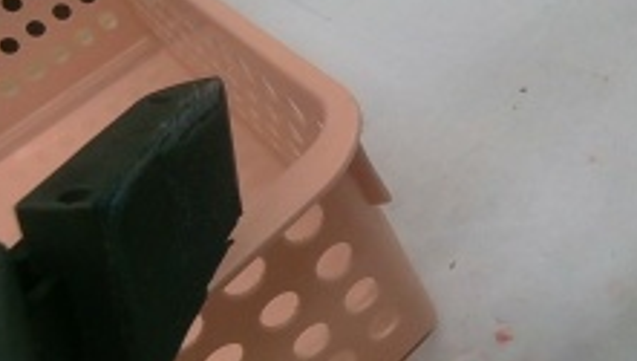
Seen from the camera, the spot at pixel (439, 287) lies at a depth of 7.3 inches.
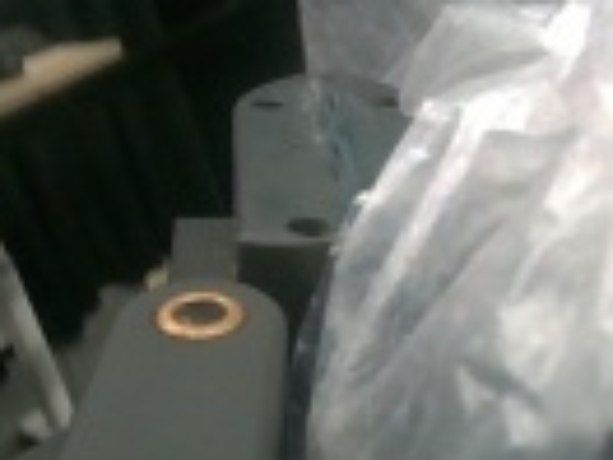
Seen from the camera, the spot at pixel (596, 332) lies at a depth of 2.8 inches.
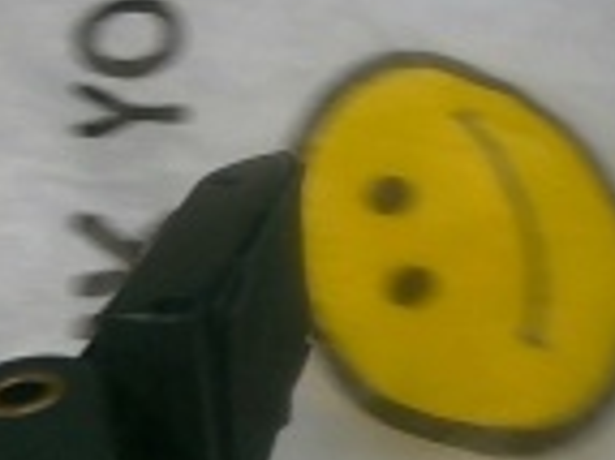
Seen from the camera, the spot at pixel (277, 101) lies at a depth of 10.3 inches.
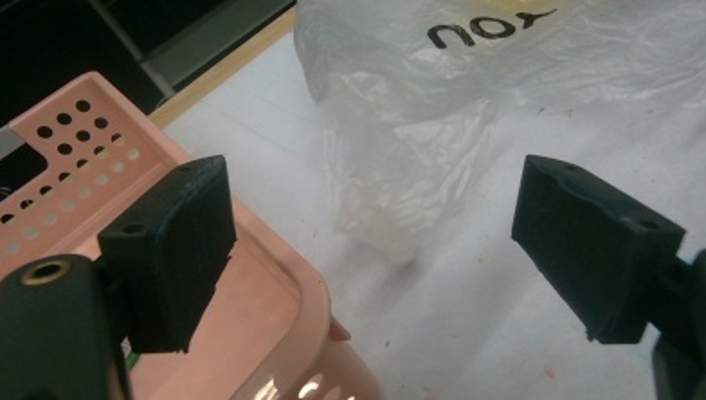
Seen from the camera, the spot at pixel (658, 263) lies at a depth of 2.7 inches.
